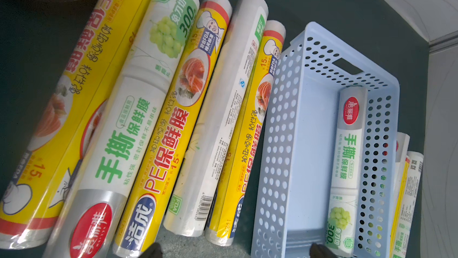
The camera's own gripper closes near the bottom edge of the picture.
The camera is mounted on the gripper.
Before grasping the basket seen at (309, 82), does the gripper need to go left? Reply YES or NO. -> NO
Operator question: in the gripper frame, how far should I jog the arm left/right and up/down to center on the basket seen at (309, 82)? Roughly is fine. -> 0.14 m to the right; 0.04 m up
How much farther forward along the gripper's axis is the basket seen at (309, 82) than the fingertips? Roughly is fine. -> 0.31 m
